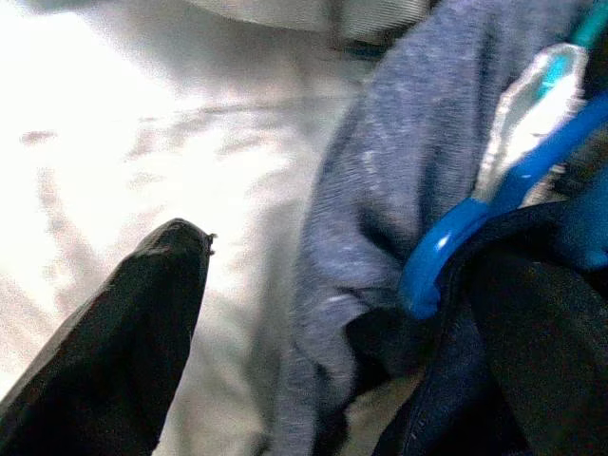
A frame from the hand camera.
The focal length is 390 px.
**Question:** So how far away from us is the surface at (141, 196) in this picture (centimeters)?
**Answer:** 18.3 centimeters

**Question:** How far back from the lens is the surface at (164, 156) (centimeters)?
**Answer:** 18.6 centimeters

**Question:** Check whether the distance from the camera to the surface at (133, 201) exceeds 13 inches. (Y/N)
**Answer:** N

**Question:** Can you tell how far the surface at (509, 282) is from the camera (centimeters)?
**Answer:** 7.7 centimeters

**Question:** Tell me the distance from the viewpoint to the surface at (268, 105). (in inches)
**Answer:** 8.0 inches

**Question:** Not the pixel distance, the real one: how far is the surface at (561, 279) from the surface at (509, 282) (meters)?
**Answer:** 0.010 meters

